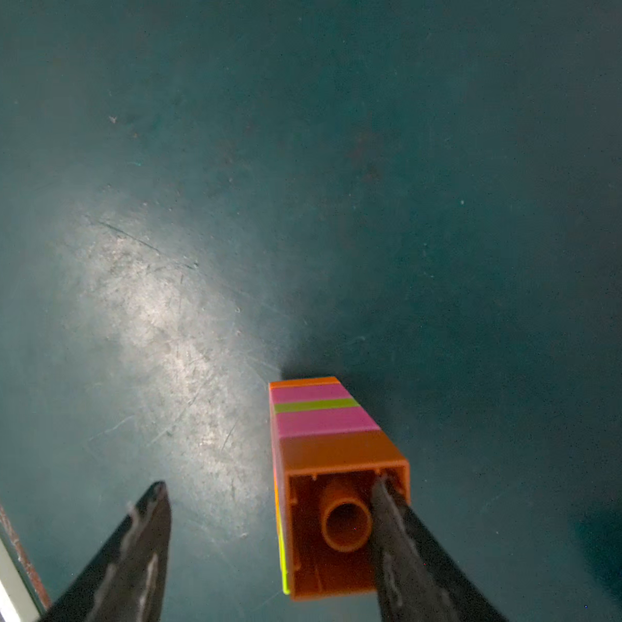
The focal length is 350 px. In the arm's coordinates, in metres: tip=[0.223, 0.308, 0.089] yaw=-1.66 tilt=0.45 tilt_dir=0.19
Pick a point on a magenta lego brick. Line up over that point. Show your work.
Magenta lego brick: pixel (333, 420)
Where the gripper would land: (285, 408)
Gap right in the image ≈ 0.020 m
Gap up in the image ≈ 0.012 m, ignoring height (the point only appears below the landing spot because of the viewpoint)
Image right, in the arm's axes = (cos(yaw), sin(yaw)) = (cos(-1.66), sin(-1.66)) = (-0.089, -0.996)
Image up, in the arm's axes = (-sin(yaw), cos(yaw)) = (0.996, -0.089)
Move = gap right × image right + gap up × image up = 0.020 × (-0.089, -0.996) + 0.012 × (0.996, -0.089) = (0.010, -0.021) m
New position = tip + move = (0.223, 0.308) + (0.010, -0.021) = (0.233, 0.287) m
Distance to move = √(0.010² + (-0.021)²) = 0.023 m
Lined up already (within 0.02 m)? 0.023 ≥ 0.02, so no
